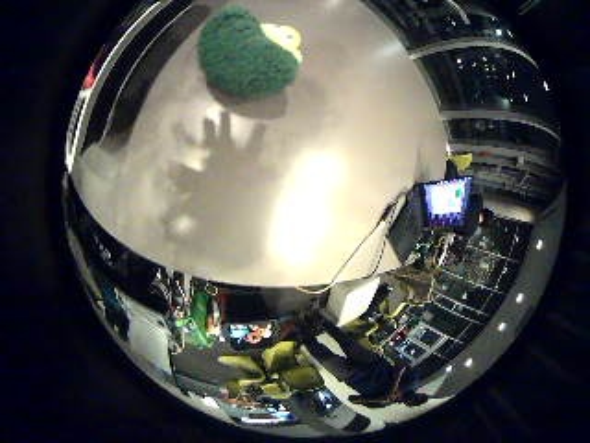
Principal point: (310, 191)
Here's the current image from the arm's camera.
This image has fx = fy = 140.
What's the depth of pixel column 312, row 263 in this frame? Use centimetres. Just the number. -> 28.7
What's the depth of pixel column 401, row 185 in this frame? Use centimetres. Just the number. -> 42.5
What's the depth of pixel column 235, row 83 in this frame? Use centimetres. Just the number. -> 11.3
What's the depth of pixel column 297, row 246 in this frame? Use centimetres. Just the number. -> 26.1
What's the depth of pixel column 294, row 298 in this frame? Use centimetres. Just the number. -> 109.6
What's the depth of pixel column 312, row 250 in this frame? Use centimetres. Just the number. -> 28.1
